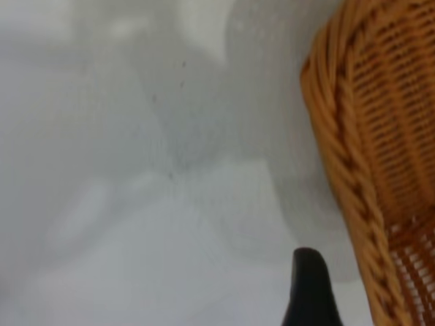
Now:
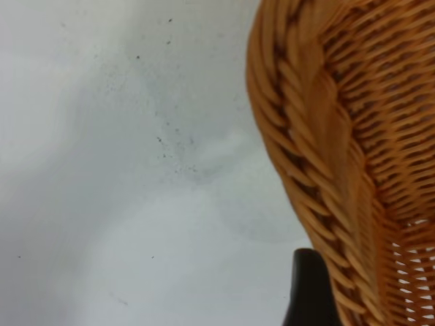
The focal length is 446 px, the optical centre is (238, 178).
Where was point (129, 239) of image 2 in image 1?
[176, 278]
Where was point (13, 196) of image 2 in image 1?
[72, 243]
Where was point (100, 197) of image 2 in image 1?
[153, 239]
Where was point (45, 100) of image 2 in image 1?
[113, 150]
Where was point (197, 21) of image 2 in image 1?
[248, 79]
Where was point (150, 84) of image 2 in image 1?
[206, 133]
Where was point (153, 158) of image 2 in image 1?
[204, 198]
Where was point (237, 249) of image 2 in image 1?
[273, 280]
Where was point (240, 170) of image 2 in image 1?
[278, 206]
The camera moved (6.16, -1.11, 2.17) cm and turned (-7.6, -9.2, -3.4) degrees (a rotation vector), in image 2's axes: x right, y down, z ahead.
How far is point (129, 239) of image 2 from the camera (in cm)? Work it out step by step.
In image 1: (176, 278)
Lens distortion: small
Without the rotation = (176, 278) rotated by (7.6, 9.2, 3.4) degrees = (245, 215)
Shift in x = 245 - 129 = 116 px
Pixels from centre = 245 - 238 = 7 px
Depth = (focal length · move right - pixels from centre · move ahead) / shift = (446 · 6.16 - 7 · 2.17) / 116 = (2747.36 - 15.19) / 116 = 2732.17 / 116 = 23.6 cm
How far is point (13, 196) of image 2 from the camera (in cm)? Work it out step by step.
In image 1: (72, 243)
Lens distortion: small
Without the rotation = (72, 243) rotated by (7.6, 9.2, 3.4) degrees = (149, 174)
Shift in x = 149 - 13 = 136 px
Pixels from centre = 149 - 238 = -89 px
Depth = (focal length · move right - pixels from centre · move ahead) / shift = (446 · 6.16 - (-89) · 2.17) / 136 = (2747.36 - (-193.13)) / 136 = 2940.49 / 136 = 21.6 cm
